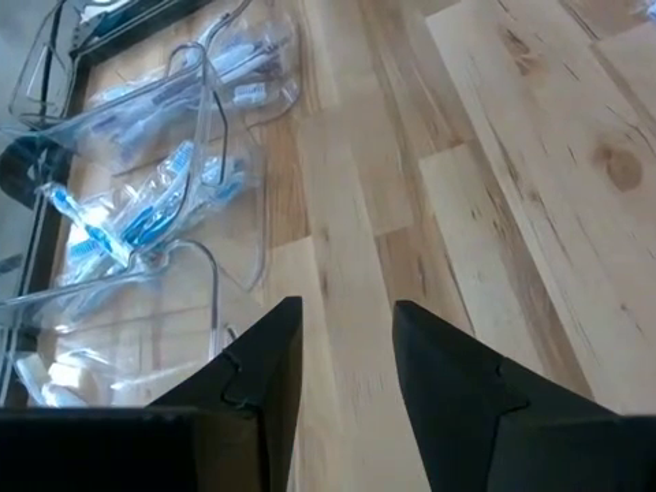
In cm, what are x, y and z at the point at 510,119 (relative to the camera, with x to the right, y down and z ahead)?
(12.5, -8.7, 31.0)

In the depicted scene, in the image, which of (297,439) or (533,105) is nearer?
(297,439)

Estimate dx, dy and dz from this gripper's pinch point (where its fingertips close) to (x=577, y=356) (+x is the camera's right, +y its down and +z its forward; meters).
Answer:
(0.123, 0.037, 0.123)

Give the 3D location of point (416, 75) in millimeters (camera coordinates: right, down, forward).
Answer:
(71, -138, 362)

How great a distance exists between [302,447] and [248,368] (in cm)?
22.0

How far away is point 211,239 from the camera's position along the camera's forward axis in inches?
14.41

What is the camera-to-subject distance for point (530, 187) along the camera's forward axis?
0.282 metres

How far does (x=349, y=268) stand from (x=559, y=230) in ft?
0.430

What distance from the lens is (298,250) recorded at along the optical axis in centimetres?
32.9

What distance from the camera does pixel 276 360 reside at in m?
0.073

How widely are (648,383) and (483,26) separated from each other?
0.920 feet

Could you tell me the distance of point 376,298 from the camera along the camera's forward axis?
289 mm

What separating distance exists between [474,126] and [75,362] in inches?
14.52

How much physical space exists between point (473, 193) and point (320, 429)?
0.179 meters

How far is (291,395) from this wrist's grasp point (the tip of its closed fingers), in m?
0.028

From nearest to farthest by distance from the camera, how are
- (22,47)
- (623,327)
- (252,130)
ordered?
(623,327) < (252,130) < (22,47)

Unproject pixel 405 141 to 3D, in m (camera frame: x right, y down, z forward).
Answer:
(0.058, -0.079, 0.336)

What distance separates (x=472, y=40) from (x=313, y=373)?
0.283m

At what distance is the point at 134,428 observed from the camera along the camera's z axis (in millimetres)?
34

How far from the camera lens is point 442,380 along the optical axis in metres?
0.078

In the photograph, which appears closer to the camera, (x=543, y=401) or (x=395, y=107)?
(x=543, y=401)

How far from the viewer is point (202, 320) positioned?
0.333 m

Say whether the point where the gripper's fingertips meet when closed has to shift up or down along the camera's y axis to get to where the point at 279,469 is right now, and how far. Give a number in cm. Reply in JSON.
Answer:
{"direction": "down", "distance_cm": 1.8}

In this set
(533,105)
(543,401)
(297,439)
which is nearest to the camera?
(543,401)

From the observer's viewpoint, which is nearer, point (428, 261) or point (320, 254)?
point (428, 261)

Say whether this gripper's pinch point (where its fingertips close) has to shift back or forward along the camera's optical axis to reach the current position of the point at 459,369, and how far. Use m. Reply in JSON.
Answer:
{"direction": "back", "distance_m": 0.038}

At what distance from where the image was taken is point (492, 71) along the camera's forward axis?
1.093 feet
